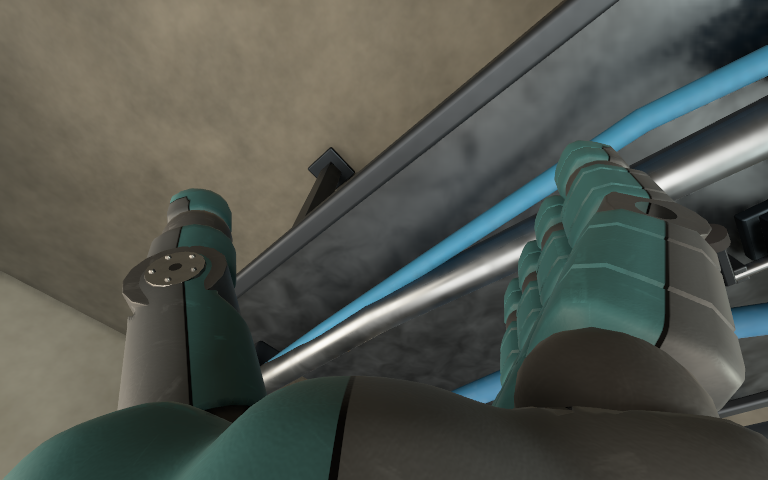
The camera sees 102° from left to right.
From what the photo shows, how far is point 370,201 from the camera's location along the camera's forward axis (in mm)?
480

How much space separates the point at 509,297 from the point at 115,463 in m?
0.184

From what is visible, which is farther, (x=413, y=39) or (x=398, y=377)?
(x=413, y=39)

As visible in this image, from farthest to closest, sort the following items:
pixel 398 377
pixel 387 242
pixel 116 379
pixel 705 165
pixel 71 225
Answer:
pixel 116 379
pixel 71 225
pixel 398 377
pixel 387 242
pixel 705 165

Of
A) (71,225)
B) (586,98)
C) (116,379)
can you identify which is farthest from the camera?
(116,379)

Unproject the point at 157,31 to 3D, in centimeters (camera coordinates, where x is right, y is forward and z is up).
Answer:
(-73.7, 102.9, 67.9)

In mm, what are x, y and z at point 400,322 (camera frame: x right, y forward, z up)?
(24, 460, -120)

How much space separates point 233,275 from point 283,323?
55.6 centimetres

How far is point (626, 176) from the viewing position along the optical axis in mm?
105

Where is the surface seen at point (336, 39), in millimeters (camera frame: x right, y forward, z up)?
(-154, 1025, 650)

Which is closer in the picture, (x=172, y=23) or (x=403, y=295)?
(x=403, y=295)

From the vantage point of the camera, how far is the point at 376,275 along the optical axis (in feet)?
1.849

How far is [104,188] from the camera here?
1364 mm

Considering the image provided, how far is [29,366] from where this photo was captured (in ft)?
5.118

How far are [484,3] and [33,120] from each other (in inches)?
66.24

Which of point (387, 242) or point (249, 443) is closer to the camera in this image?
point (249, 443)

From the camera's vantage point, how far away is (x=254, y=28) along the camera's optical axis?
3.332ft

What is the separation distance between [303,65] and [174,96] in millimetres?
494

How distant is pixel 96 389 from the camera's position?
170.4 cm

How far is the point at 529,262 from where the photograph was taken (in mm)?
166

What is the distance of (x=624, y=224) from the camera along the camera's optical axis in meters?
0.076

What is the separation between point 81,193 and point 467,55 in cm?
168.2

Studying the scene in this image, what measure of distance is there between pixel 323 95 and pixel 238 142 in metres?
0.391
